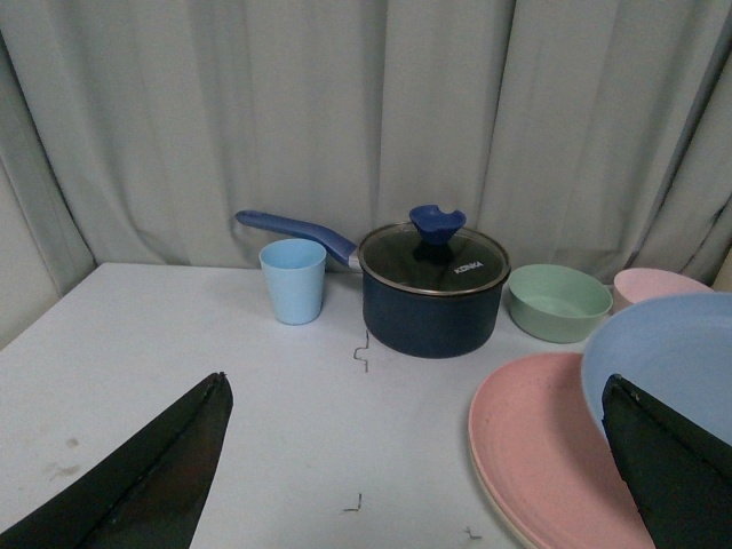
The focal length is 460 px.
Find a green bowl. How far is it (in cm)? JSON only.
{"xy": [557, 303], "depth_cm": 59.0}
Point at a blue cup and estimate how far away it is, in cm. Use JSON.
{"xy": [288, 292], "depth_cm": 51.7}
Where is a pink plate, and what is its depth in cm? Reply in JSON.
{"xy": [542, 460], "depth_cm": 37.7}
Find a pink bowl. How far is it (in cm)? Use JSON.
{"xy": [636, 285], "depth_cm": 59.0}
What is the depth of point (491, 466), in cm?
36.7
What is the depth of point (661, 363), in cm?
40.0
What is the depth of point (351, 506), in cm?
35.2
